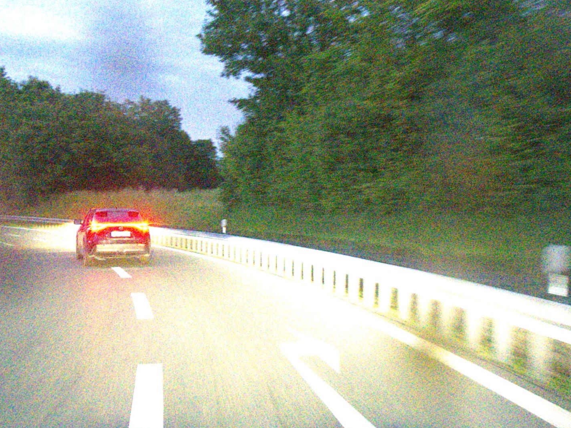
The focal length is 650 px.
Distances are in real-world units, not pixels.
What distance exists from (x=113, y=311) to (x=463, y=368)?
582 centimetres

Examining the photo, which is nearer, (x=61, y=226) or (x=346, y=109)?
(x=346, y=109)

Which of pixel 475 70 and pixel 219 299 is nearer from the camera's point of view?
pixel 219 299

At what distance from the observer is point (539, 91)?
13215 millimetres

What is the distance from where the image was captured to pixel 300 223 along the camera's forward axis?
21665 mm

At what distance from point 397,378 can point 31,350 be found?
13.5ft

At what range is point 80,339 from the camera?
7.94 m

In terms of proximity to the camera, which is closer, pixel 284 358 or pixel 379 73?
pixel 284 358

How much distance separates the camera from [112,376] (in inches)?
245

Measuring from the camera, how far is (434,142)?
15389 mm

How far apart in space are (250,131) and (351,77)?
542 centimetres

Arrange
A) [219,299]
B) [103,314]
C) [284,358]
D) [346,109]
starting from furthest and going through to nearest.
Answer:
1. [346,109]
2. [219,299]
3. [103,314]
4. [284,358]

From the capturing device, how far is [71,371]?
6.34 metres

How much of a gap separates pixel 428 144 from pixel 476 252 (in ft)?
18.6

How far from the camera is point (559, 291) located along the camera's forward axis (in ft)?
22.6

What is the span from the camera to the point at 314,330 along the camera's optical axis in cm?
847

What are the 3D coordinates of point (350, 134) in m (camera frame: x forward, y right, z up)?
(20.13, 2.00, 2.34)

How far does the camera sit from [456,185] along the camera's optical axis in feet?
49.3

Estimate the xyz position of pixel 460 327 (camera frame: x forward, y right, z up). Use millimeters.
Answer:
(8977, 2400, -1481)

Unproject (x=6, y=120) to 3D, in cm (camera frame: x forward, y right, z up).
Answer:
(6102, -2673, 858)

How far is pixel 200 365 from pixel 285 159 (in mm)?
18341

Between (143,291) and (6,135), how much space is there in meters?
50.1

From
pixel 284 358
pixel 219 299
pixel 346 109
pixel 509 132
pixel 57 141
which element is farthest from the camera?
pixel 57 141
